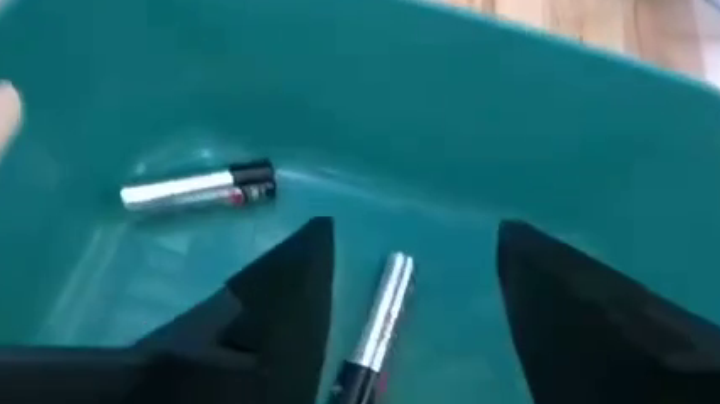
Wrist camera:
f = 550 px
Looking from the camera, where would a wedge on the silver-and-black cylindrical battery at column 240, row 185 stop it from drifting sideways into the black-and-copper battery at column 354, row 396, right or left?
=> right
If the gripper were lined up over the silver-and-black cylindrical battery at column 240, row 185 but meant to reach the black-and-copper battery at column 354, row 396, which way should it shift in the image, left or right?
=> right
